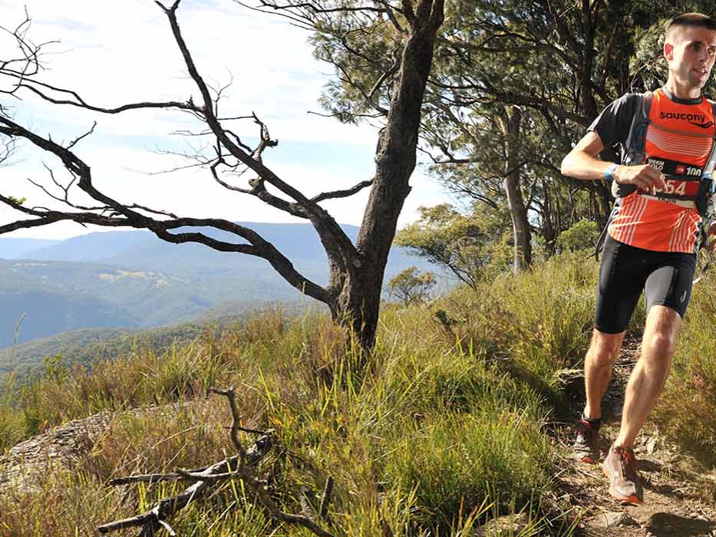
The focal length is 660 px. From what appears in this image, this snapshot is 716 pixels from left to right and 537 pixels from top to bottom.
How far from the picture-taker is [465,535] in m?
2.10

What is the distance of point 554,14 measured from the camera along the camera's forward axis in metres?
10.6

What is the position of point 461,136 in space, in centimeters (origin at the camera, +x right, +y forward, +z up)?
(243, 1538, 309)

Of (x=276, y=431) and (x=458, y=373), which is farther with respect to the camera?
(x=458, y=373)

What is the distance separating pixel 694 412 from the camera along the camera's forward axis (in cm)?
310

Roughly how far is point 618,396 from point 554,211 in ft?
80.1

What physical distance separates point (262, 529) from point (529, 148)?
11.5 meters

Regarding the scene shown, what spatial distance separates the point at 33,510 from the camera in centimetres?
212

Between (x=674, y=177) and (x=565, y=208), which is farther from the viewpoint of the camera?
(x=565, y=208)

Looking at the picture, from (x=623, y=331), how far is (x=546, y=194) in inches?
835

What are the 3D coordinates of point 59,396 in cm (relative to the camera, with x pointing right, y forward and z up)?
(-248, 549, -106)

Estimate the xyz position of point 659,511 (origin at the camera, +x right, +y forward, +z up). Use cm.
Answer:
(122, 266, -99)

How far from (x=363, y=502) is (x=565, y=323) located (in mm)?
2705

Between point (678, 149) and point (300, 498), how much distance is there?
2091 mm

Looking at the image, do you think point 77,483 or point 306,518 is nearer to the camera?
point 306,518

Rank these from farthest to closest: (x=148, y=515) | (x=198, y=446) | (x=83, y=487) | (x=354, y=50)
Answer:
(x=354, y=50) > (x=198, y=446) > (x=83, y=487) > (x=148, y=515)

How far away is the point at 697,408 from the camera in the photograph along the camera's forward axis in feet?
10.1

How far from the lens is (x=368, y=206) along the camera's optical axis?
4785 millimetres

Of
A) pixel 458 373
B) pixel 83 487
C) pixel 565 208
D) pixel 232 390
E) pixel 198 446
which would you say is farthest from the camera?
pixel 565 208

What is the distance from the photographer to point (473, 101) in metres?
12.3

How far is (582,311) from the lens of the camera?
15.3 feet

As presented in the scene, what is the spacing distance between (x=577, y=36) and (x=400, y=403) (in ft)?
33.0

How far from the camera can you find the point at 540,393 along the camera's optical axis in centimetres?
388
